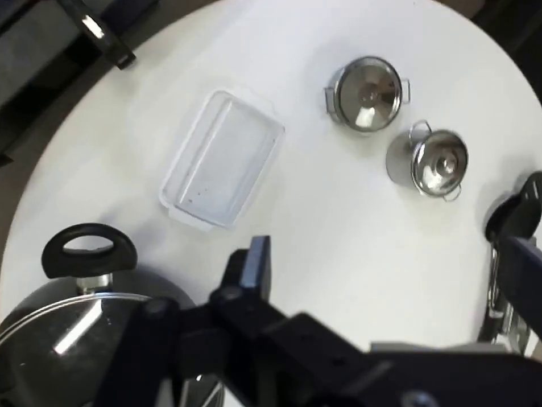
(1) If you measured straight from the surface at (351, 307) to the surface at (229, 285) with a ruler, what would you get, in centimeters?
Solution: 55.3 cm
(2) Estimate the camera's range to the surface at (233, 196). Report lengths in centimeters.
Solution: Its depth is about 55.5 cm.
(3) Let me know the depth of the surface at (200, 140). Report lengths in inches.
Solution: Estimated at 20.8 in.
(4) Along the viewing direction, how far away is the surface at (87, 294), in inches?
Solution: Roughly 16.2 in.
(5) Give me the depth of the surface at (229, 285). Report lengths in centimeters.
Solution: 12.2 cm or so.
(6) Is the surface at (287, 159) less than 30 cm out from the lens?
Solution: Nope
